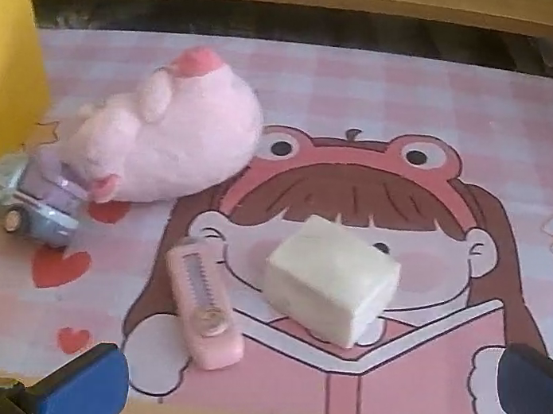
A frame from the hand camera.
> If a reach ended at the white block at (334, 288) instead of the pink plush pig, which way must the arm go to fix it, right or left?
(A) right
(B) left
B
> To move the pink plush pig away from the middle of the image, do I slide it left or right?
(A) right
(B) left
B
